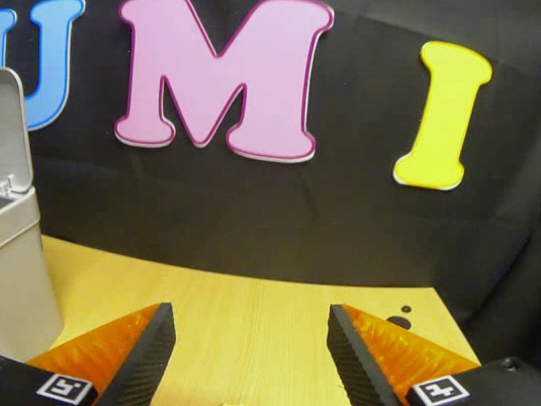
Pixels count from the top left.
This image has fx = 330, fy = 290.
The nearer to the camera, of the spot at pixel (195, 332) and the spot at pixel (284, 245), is the spot at pixel (195, 332).
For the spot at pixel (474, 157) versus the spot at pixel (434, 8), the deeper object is the spot at pixel (474, 157).
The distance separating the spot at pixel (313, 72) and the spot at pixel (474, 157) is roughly 39 cm.
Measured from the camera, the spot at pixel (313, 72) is 52 cm away.
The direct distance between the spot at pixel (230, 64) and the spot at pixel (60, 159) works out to 40 cm.
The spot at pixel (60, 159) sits 56 cm from the camera.
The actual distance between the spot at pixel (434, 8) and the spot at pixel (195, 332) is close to 80 cm.
